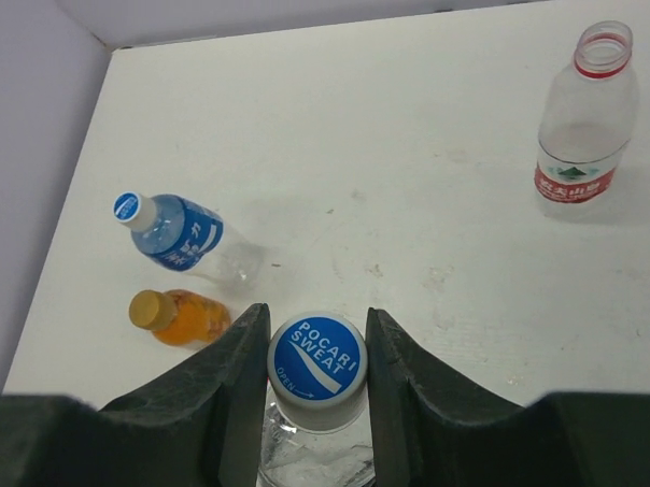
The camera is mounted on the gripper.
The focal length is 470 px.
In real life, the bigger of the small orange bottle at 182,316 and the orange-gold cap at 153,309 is the small orange bottle.
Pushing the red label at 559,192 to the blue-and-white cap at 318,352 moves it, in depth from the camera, closer
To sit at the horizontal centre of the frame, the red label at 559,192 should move left.
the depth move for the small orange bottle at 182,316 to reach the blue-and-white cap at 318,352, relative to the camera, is closer
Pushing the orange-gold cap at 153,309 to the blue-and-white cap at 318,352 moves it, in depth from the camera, closer
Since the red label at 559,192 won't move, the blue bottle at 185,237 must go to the right in the image to meet it.
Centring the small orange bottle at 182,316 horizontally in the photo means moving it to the right.
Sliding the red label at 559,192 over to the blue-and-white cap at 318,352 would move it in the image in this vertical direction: down.
